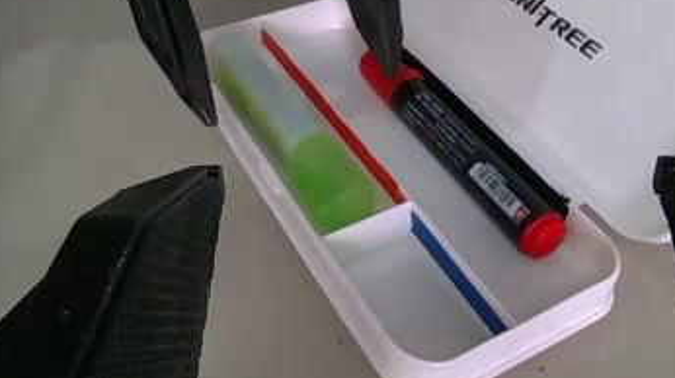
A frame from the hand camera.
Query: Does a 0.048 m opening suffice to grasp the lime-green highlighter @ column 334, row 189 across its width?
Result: yes
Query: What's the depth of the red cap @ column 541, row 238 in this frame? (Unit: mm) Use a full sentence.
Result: From the lens, the red cap @ column 541, row 238 is about 269 mm away.
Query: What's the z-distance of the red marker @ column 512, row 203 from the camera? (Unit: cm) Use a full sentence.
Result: The red marker @ column 512, row 203 lies at roughly 28.1 cm from the camera.
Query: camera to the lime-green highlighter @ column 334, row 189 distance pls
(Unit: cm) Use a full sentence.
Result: The lime-green highlighter @ column 334, row 189 lies at roughly 28.8 cm from the camera.
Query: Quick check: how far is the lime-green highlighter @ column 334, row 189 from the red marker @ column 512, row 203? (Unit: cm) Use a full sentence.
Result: The red marker @ column 512, row 203 lies at a distance from the lime-green highlighter @ column 334, row 189 of about 6.6 cm.
